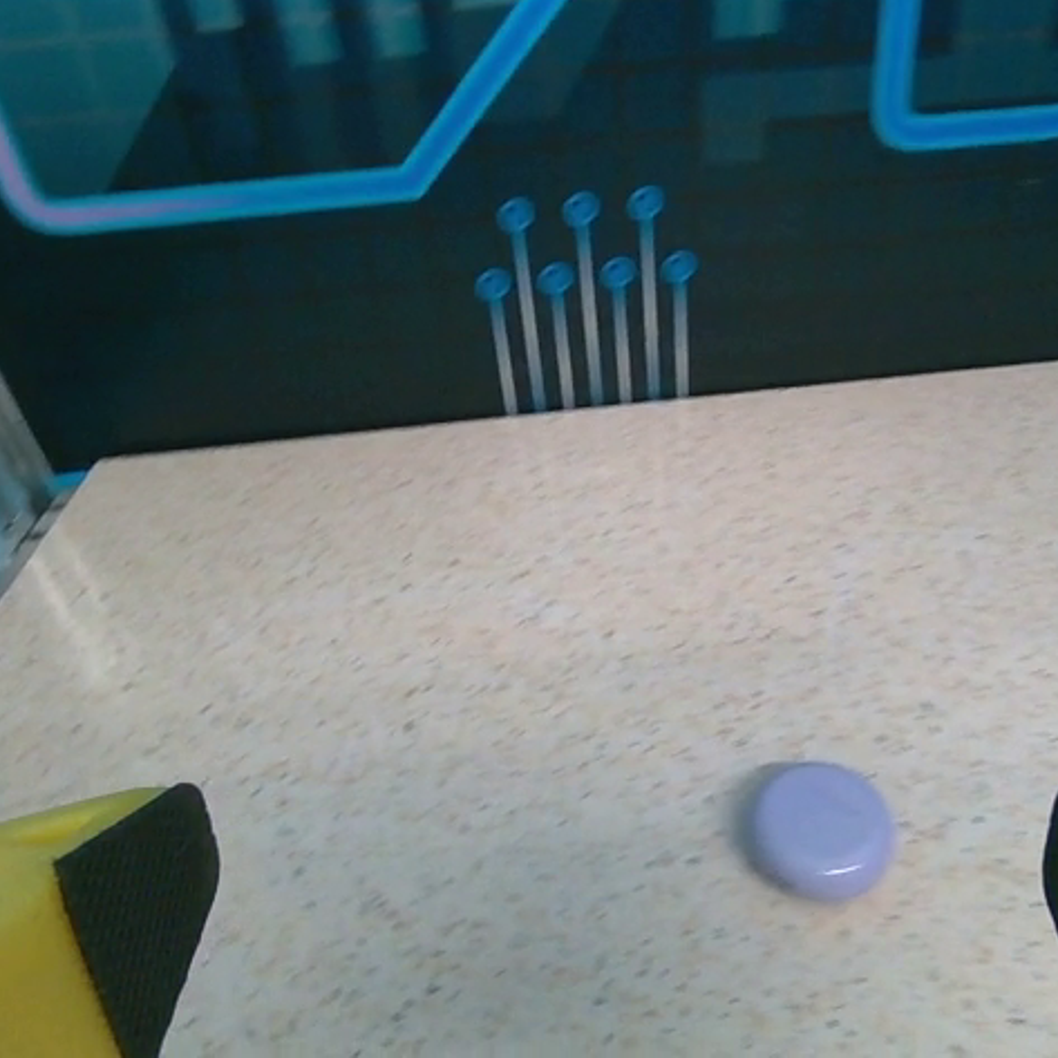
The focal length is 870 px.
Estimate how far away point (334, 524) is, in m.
0.48
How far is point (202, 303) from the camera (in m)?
0.51
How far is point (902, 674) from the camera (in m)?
0.37
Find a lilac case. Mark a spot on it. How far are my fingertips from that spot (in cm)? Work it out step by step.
Where the fingertips would meet: pixel (629, 839), depth ≈ 9.3 cm
Lilac case: pixel (822, 828), depth ≈ 28.8 cm
Forward = object depth - fingertip depth = 28.8 - 9.3 = 19.5 cm
Right of the fingertips ≈ 6.7 cm
Down from the fingertips ≈ 6.8 cm
Total distance = √(forward² + right² + down²) = √(19.5² + 6.7² + 6.8²) = 21.7 cm
